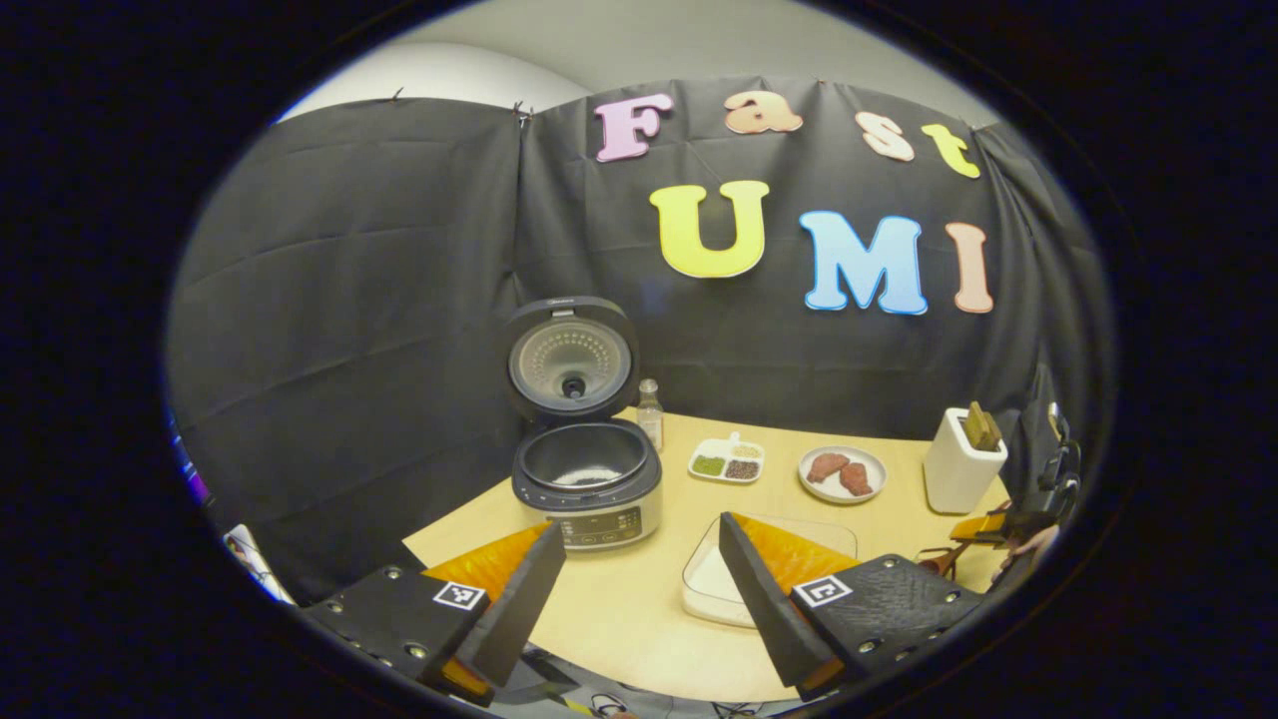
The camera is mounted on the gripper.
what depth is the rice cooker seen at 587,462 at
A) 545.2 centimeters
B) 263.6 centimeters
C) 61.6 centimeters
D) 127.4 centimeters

C

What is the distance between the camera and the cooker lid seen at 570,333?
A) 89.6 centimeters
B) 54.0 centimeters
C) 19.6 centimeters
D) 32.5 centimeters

B

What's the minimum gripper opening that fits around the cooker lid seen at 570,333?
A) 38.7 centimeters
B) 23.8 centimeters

B

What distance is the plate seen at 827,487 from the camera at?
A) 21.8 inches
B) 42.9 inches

A

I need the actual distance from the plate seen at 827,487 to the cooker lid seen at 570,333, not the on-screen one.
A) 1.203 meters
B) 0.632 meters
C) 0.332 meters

B

